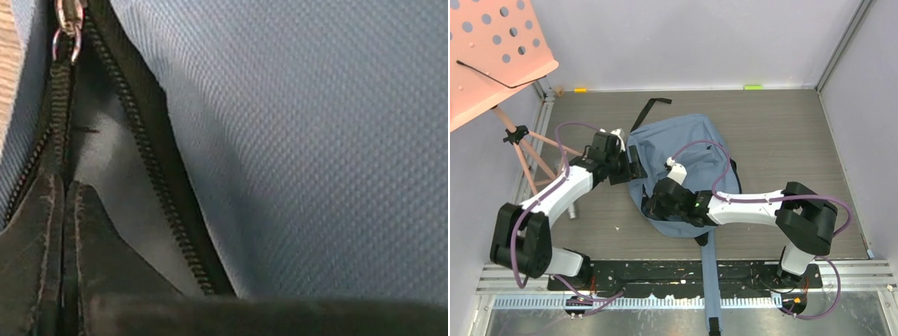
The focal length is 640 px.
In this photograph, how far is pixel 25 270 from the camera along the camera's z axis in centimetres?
8.9

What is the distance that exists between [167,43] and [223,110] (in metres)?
0.02

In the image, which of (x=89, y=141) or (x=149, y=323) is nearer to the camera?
(x=149, y=323)

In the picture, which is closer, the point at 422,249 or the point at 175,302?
the point at 175,302

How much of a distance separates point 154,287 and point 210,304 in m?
0.05

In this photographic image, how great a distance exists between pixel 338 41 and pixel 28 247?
6.3cm

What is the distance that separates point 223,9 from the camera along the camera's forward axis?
0.13m

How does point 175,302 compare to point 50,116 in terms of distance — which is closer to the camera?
point 175,302

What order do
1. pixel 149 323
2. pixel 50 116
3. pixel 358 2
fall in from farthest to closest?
pixel 50 116
pixel 358 2
pixel 149 323

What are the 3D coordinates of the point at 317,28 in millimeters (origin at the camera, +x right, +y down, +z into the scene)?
(16, -25, 117)

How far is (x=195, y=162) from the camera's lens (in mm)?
142

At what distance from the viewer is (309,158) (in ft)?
0.41

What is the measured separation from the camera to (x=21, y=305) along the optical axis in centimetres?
7.6

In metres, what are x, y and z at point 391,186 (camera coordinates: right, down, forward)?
(0.027, 0.003, 0.115)

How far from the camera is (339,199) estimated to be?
0.399ft

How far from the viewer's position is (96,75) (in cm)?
14.5

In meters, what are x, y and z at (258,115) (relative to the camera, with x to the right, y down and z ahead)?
(0.006, -0.010, 0.128)

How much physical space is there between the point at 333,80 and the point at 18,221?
0.06 meters

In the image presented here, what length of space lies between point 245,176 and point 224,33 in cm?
2.9

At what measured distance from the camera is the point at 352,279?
125 millimetres

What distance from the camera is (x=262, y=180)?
13.1cm

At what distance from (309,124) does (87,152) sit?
5.8 cm

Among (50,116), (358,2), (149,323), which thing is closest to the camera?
(149,323)
